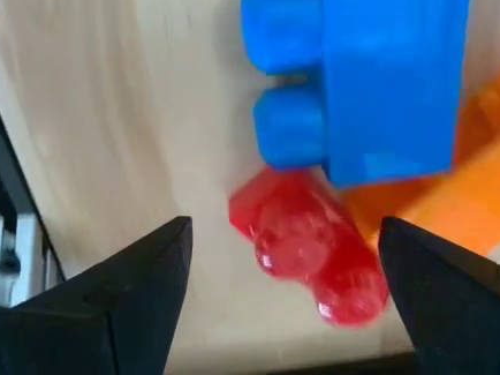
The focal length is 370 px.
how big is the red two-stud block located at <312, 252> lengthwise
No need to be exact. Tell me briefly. The estimate for the length of the red two-stud block located at <312, 252> is 6 cm.
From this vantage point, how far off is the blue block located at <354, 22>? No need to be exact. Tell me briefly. The depth of the blue block located at <354, 22> is 10 cm.
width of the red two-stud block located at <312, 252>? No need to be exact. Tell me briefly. The red two-stud block located at <312, 252> is approximately 3 cm in width.
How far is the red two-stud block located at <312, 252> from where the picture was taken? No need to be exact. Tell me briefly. The red two-stud block located at <312, 252> appears at a camera distance of 12 cm.
